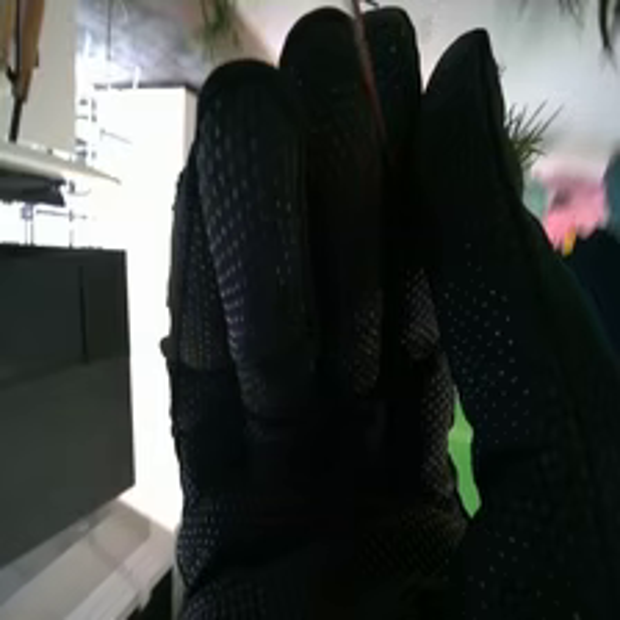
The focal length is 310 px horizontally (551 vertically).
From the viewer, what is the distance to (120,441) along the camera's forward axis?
0.78 metres

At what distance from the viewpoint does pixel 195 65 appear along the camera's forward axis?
7.239 ft

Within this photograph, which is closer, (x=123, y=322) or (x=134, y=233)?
(x=123, y=322)

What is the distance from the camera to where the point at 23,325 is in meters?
0.60

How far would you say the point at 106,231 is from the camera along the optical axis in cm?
295.9

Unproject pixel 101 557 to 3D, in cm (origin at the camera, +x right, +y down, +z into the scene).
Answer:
(-200.8, 133.2, 293.4)

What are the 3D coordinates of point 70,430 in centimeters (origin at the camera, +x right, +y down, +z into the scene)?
(-53.0, 15.1, 67.8)

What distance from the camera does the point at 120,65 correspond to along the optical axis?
93.38 inches

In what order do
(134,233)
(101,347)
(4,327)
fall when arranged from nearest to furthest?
(4,327), (101,347), (134,233)

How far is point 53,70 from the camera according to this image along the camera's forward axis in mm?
1645

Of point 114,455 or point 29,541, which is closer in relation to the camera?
point 29,541

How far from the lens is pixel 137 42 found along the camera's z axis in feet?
6.82

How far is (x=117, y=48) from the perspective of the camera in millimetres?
2180

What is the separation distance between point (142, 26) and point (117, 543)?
2726 millimetres

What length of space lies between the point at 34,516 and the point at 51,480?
0.140ft

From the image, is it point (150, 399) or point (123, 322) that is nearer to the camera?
point (123, 322)

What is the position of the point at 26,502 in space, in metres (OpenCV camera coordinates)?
(-0.567, 0.216, 0.614)

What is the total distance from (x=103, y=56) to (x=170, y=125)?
558 millimetres

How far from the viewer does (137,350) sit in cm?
295.9

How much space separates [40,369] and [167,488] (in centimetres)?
270.9

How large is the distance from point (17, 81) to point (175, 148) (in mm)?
2073

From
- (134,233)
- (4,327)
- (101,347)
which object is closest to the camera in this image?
(4,327)

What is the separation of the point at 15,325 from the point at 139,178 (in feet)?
8.46
